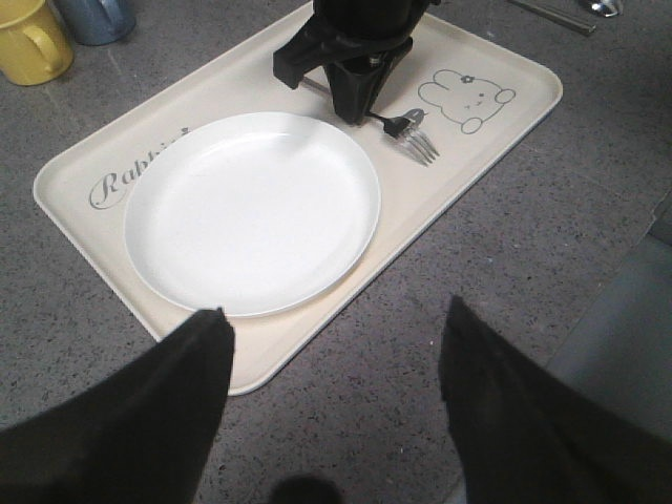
quick check: the round white plate or the tray closer to cam?
Answer:
the round white plate
How about the round white plate, does it exceed 80 millimeters across?
Answer:
yes
Camera distance of the blue cup at pixel (95, 21)? No need to be exact.
Answer:
around 507 millimeters
From the yellow cup at pixel (36, 51), how far is the tray at pixel (484, 95)? No need to be exact.
Answer:
around 402 millimeters
